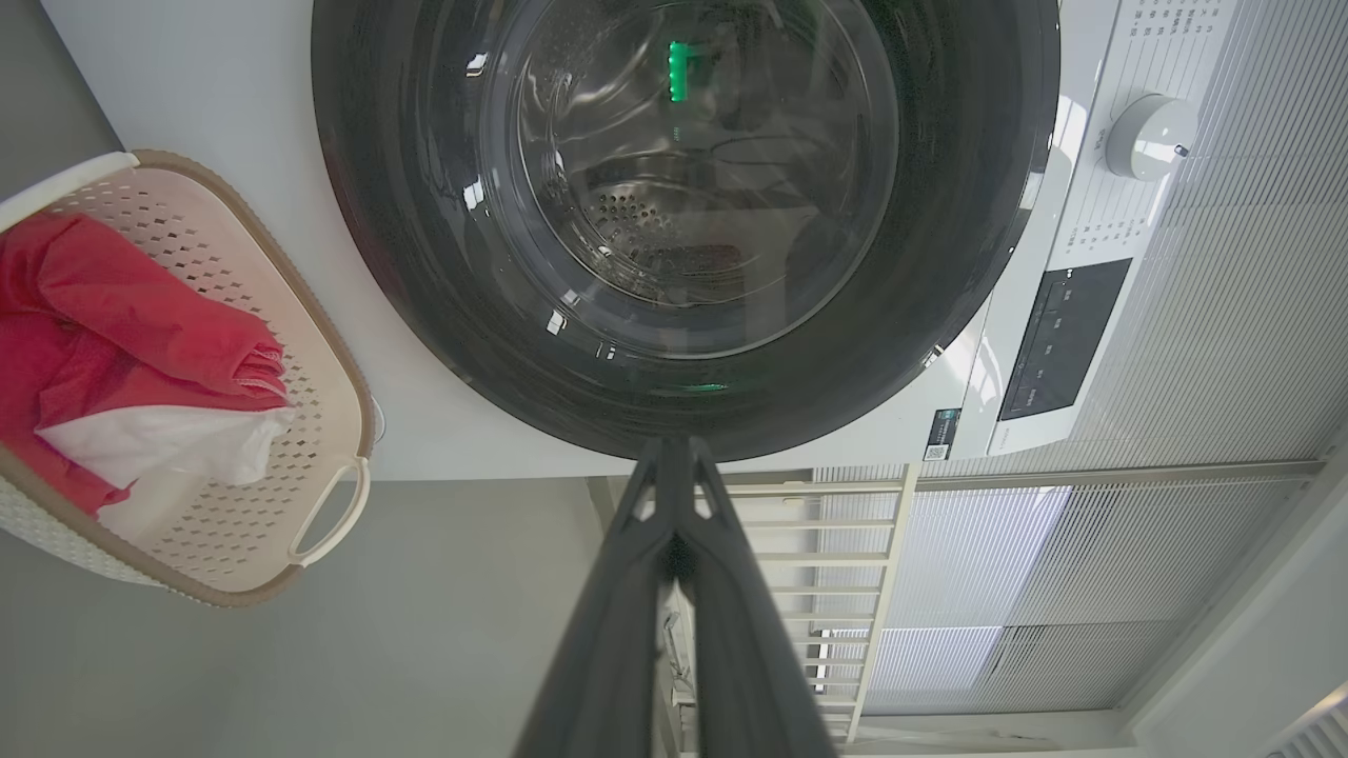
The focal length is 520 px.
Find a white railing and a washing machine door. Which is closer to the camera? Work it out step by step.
White railing: at (838, 559), depth: about 143.5 cm
Washing machine door: at (421, 262), depth: about 37.0 cm
Compare the depths: 37.0 < 143.5
Closer to the camera: washing machine door
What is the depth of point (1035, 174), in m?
0.319
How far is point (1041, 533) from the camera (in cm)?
139.8
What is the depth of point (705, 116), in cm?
36.8
